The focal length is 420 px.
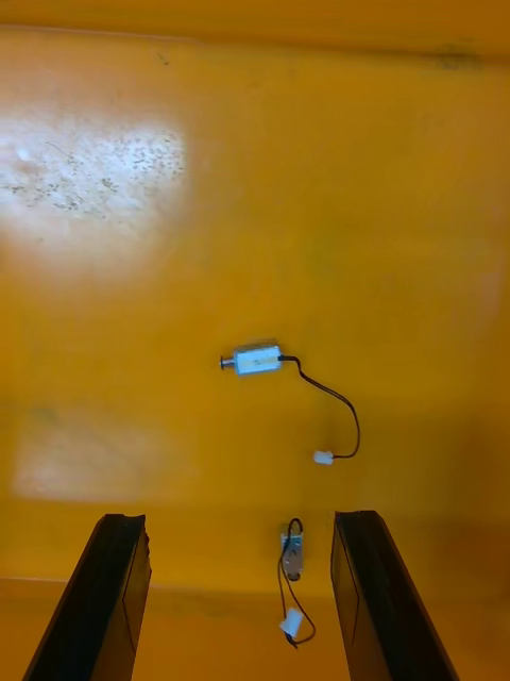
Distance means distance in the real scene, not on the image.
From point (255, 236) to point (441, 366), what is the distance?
0.107 m

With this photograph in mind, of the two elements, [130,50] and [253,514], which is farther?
[253,514]

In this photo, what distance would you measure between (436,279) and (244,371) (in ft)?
0.315

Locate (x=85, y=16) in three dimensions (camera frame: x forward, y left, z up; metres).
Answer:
(0.161, 0.062, 0.122)

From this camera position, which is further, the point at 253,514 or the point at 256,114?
the point at 253,514

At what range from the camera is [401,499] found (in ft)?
0.701

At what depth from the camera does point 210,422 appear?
0.670ft

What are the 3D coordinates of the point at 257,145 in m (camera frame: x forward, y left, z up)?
(0.175, -0.005, 0.078)

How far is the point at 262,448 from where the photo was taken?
8.16 inches

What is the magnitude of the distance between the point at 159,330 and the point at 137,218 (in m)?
0.051

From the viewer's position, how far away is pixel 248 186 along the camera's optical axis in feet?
0.588

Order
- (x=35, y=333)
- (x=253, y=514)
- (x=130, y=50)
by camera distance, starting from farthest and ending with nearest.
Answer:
(x=253, y=514) → (x=35, y=333) → (x=130, y=50)

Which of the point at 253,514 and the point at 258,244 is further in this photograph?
the point at 253,514

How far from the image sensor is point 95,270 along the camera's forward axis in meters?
0.187

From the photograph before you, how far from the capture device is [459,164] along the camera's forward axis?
17.7cm

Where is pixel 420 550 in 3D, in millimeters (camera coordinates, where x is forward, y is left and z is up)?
(221, -94, -118)

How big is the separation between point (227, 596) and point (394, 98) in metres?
0.258

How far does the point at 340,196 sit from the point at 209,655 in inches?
8.74

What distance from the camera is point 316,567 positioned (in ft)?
0.733

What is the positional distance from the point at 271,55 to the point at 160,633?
0.271 m

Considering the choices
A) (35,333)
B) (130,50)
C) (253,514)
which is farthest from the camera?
(253,514)

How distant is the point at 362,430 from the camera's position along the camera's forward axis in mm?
205

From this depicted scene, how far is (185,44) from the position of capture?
166mm
